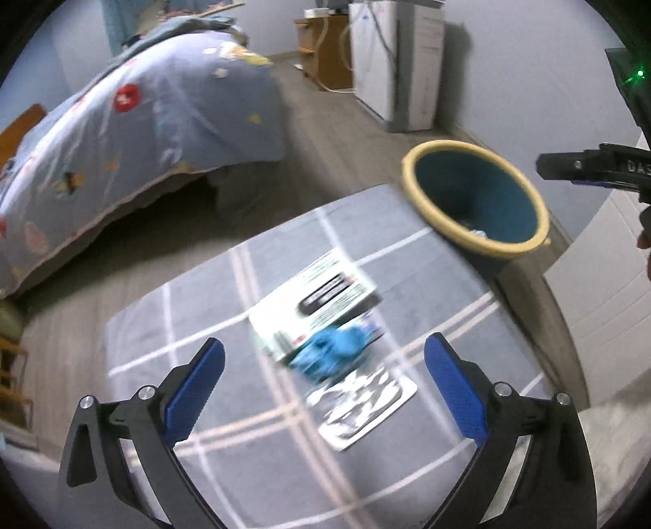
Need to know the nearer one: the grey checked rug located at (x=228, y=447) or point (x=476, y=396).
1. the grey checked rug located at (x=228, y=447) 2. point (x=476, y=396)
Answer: 2.
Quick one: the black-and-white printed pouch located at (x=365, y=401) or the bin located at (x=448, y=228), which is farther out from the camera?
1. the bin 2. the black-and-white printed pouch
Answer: 1.
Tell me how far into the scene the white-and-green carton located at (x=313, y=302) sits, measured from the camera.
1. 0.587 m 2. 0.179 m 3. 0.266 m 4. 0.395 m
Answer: 3.
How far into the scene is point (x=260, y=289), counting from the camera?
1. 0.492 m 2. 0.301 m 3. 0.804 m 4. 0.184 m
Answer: 2.
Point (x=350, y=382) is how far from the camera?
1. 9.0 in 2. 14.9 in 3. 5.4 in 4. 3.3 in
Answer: 1.
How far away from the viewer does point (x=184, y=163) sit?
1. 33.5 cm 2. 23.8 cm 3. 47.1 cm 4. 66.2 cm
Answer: 3.
